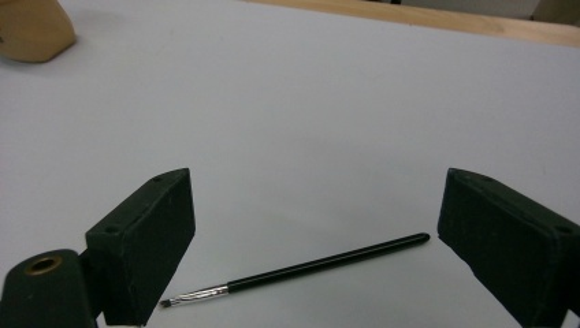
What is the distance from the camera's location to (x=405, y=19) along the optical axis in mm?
375

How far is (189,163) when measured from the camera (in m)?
0.211

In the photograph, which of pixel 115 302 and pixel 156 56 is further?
pixel 156 56

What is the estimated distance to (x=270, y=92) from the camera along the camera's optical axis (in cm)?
26.0

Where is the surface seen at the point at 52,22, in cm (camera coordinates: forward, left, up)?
(29.4, 23.5, 14.2)

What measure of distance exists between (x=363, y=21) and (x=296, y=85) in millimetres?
140

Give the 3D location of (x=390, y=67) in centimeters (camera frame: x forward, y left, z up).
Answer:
(27.8, -9.6, 9.1)

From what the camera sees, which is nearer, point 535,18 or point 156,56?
point 156,56

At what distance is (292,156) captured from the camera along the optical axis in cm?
21.2

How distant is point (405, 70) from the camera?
0.274m

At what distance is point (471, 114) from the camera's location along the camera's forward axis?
0.234 m

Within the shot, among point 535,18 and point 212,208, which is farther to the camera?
point 535,18

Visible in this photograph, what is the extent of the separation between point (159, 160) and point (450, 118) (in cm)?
22.4

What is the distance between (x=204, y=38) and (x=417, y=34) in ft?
0.754

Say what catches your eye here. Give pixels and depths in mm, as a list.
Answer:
- cup (33, 26): 282 mm
- thin black liner brush (301, 269): 160 mm

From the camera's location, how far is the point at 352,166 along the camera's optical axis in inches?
8.07

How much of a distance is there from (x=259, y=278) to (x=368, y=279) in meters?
0.058

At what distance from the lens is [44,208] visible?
7.51 inches
